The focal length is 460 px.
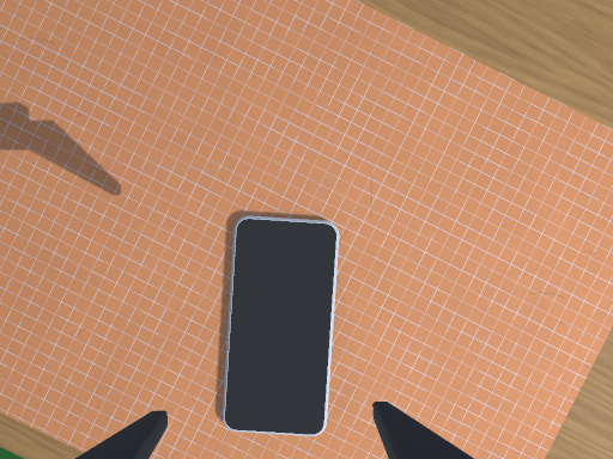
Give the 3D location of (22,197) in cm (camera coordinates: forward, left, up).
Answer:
(30.3, 18.7, 2.1)

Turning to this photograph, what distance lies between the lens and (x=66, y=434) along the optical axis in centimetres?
30.7

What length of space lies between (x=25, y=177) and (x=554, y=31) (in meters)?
0.36

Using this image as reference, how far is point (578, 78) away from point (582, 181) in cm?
6.7

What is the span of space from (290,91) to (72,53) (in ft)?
0.47

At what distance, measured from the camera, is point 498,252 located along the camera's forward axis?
1.001 feet

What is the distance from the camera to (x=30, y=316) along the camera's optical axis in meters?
0.30

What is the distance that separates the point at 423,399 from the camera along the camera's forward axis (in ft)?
1.01

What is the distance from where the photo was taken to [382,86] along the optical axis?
0.993 feet

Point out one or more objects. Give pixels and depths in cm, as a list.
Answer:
- phone (280, 325): 29.8 cm

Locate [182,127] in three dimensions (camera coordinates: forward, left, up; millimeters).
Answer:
(303, 81, 67)

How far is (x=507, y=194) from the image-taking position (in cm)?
30.4

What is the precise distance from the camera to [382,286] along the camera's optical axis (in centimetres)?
30.5

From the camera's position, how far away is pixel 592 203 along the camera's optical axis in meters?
0.30

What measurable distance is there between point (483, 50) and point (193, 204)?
215 mm
